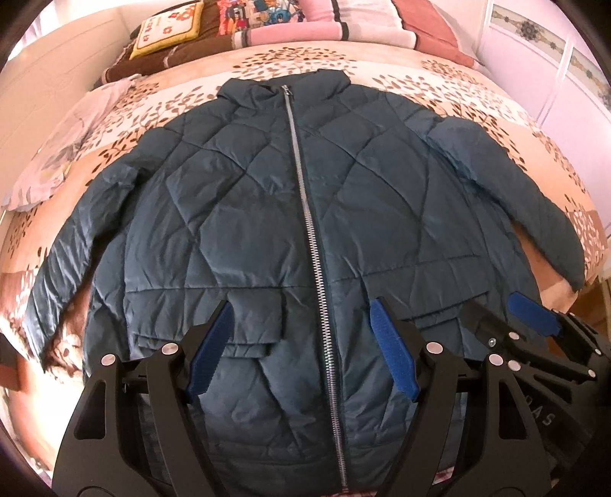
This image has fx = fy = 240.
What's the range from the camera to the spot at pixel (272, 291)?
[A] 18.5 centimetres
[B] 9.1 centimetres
A
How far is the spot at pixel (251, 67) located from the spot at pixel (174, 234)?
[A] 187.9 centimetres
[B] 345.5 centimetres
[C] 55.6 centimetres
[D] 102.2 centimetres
C
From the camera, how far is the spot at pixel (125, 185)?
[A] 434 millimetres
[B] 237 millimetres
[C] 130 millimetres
B
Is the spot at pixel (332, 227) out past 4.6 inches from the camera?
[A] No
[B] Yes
B
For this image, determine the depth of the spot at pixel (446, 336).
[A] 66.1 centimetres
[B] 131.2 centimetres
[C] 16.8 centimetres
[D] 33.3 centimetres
C
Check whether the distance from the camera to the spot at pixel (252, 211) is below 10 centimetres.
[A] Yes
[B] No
B
